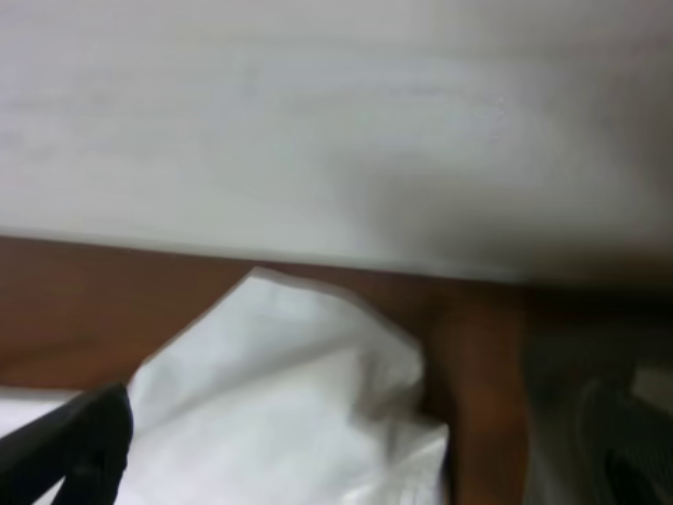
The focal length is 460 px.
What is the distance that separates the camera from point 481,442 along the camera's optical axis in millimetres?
216

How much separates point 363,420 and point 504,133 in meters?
0.16

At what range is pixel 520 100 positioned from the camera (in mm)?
126

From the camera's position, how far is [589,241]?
192mm

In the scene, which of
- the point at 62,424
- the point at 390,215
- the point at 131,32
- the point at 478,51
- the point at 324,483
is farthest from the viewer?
the point at 324,483

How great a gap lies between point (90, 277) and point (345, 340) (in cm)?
20.0

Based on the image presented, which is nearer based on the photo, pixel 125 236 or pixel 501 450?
pixel 501 450

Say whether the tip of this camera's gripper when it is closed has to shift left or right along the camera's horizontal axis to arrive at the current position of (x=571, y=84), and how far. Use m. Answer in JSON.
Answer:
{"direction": "right", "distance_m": 0.060}

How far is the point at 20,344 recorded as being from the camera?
0.32 metres

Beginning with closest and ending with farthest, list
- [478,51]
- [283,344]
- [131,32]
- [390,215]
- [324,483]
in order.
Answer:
1. [478,51]
2. [131,32]
3. [390,215]
4. [324,483]
5. [283,344]

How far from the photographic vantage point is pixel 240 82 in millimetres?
145

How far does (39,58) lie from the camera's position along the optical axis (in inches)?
6.13

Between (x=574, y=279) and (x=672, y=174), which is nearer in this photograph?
(x=672, y=174)

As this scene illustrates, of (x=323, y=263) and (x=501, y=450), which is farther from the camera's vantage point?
(x=323, y=263)

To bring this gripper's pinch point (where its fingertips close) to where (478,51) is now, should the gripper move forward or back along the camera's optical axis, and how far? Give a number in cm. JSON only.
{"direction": "forward", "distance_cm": 2.0}

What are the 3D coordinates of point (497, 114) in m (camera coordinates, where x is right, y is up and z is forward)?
(0.048, 0.041, 0.134)

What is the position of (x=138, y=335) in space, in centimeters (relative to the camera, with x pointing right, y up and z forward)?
(-12.9, -5.4, 29.9)

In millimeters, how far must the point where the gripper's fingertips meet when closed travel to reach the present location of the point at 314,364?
165

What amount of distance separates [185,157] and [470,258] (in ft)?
0.48

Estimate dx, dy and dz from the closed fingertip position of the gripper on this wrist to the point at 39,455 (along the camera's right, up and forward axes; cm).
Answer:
(-4.8, 0.4, -2.5)

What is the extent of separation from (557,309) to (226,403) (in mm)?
188

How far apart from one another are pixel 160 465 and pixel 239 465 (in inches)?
1.93

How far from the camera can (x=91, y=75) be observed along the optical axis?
0.16m

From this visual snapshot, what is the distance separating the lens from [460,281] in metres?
0.25

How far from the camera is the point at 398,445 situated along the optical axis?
0.23 m

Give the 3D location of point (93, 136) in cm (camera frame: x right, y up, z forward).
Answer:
(-10.4, 5.0, 19.7)

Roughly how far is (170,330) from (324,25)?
0.23m
